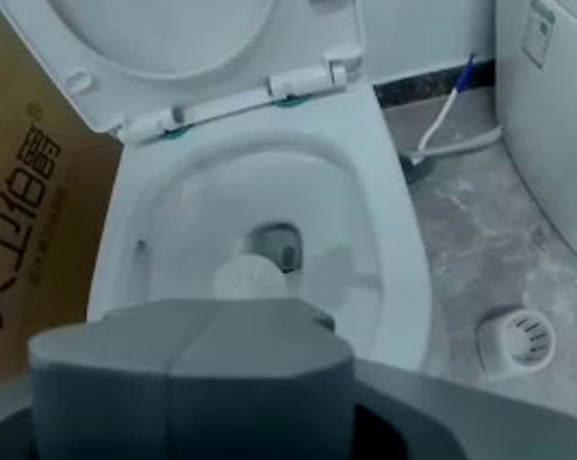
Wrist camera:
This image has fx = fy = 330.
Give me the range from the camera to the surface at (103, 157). About 60.2 centimetres from the camera.
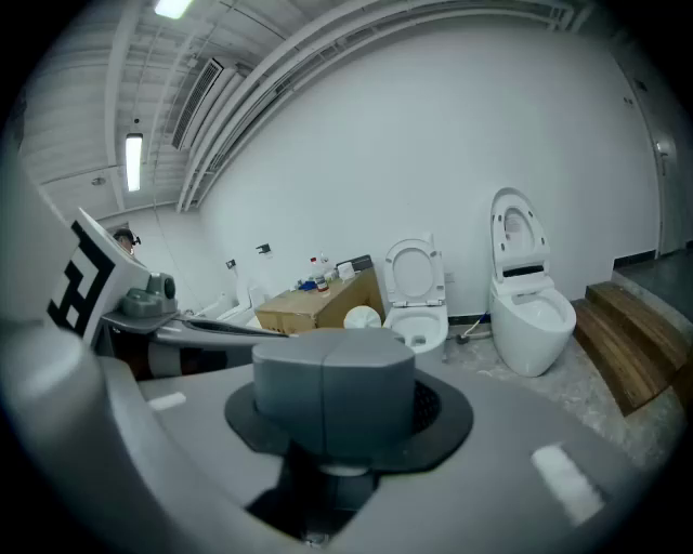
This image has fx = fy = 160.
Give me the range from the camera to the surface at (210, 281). About 326.4 centimetres from the camera.
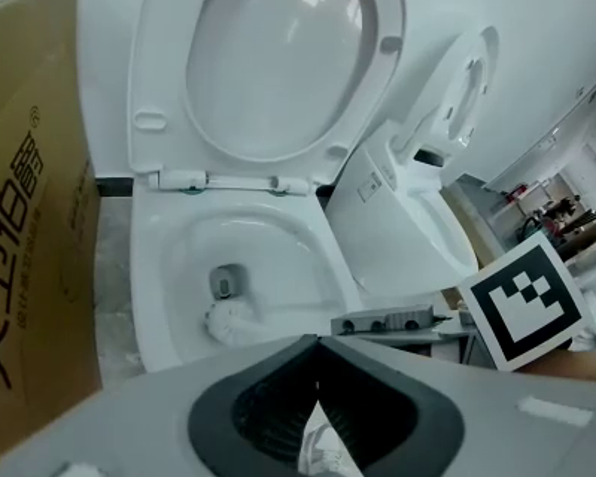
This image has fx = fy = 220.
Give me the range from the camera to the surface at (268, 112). About 29.5 centimetres from the camera.
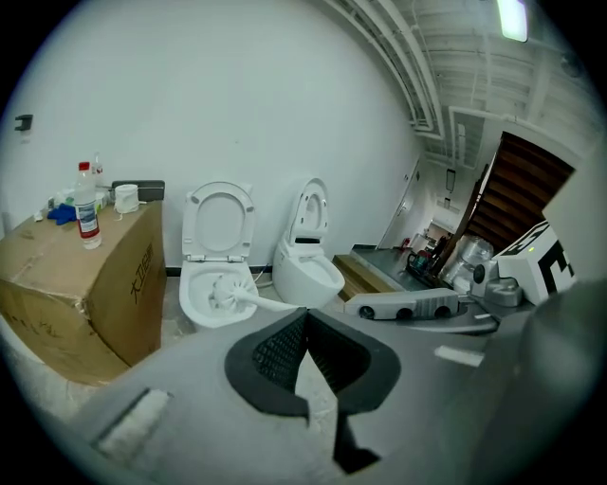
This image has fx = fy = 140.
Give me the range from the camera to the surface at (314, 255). About 122.9 centimetres from the camera.
